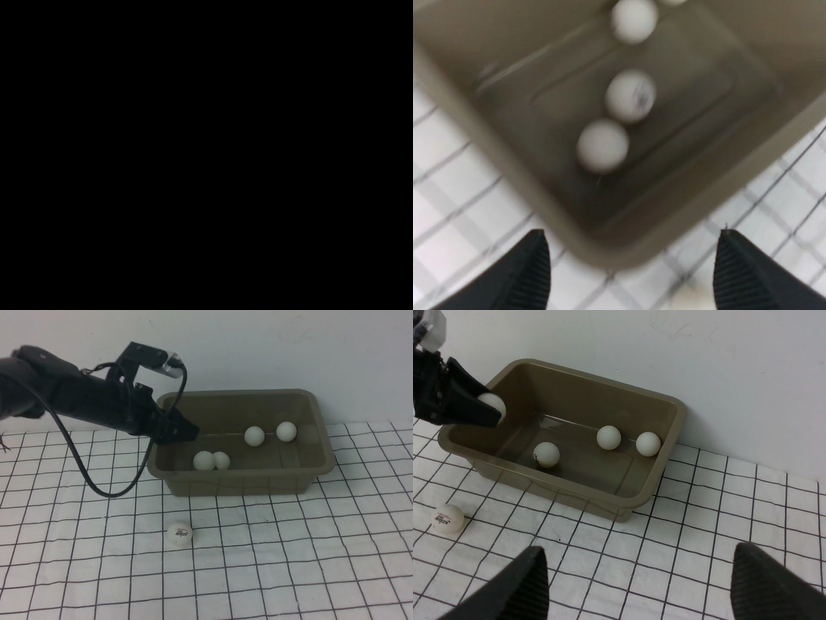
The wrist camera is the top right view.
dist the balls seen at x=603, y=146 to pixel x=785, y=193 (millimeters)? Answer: 169 millimeters
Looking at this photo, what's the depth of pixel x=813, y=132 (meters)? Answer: 0.381 meters
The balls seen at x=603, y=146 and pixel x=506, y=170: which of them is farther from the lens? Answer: the balls seen at x=603, y=146
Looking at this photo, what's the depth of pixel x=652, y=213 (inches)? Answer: 10.5 inches
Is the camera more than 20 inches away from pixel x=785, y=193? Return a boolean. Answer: false
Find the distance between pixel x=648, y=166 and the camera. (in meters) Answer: 0.325 meters
